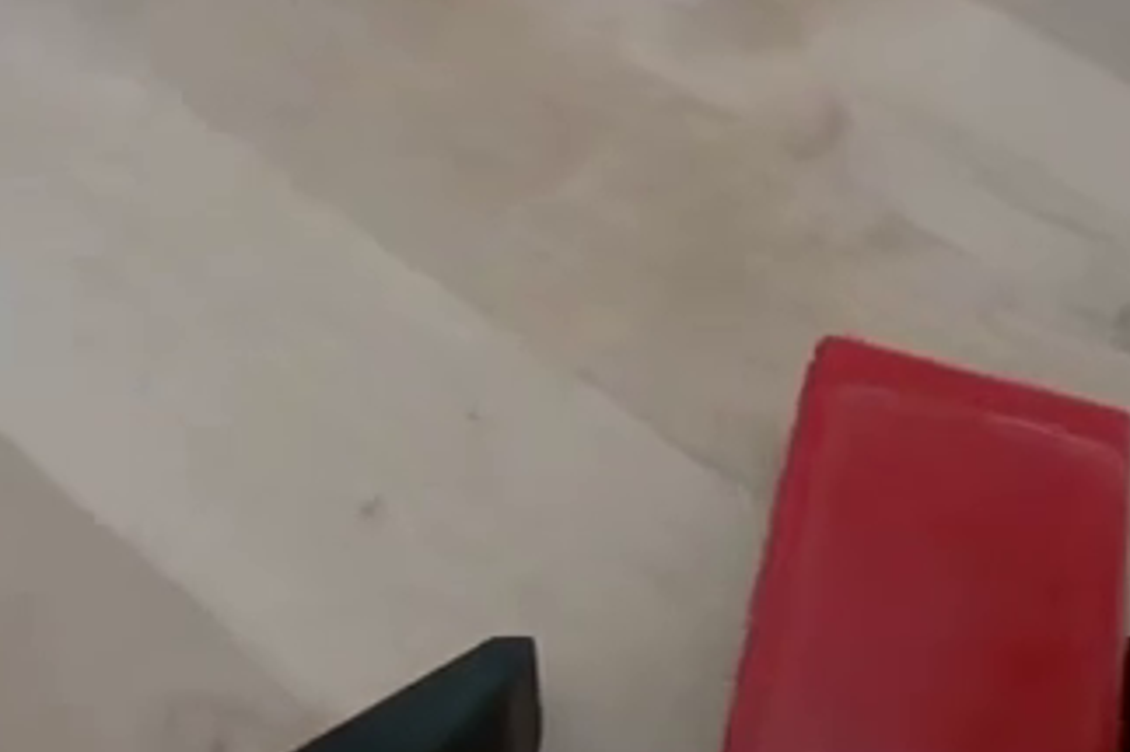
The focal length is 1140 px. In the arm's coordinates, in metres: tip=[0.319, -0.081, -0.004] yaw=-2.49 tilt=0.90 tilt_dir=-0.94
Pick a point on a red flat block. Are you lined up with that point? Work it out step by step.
Red flat block: pixel (939, 676)
Going straight down, the gripper lands at: (823, 679)
Offset right in the image ≈ 0.010 m
Offset up in the image ≈ -0.002 m
Image right, in the arm's axes = (cos(yaw), sin(yaw)) = (cos(-2.49), sin(-2.49)) = (-0.795, -0.606)
Image up, in the arm's axes = (-sin(yaw), cos(yaw)) = (0.606, -0.795)
Move = offset right × image right + offset up × image up = 0.010 × (-0.795, -0.606) + (-0.002) × (0.606, -0.795) = (-0.009, -0.004) m
Target = tip + move = (0.319, -0.081) + (-0.009, -0.004) = (0.310, -0.085) m
Distance to move = √((-0.009)² + (-0.004)²) = 0.010 m
Lined up (within 0.02 m)? 0.010 < 0.02, so yes
